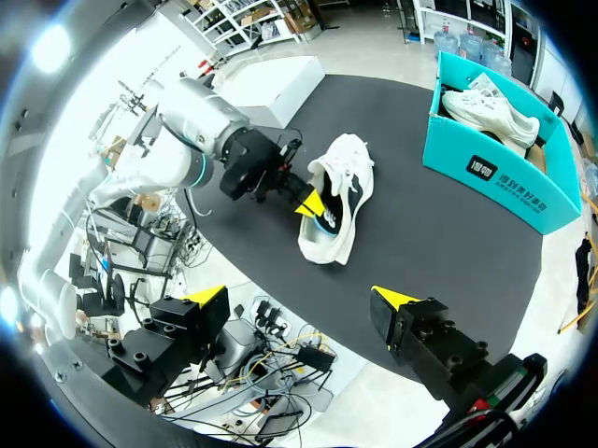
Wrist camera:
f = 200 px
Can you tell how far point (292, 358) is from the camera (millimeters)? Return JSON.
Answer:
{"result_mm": 924}
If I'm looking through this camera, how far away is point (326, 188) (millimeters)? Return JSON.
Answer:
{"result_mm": 363}
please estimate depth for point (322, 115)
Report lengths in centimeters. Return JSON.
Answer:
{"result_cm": 52.0}
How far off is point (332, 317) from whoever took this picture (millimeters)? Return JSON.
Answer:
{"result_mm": 356}
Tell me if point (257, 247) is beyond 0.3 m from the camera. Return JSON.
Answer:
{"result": true}
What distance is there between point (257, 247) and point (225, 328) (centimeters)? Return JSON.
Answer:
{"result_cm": 77.9}
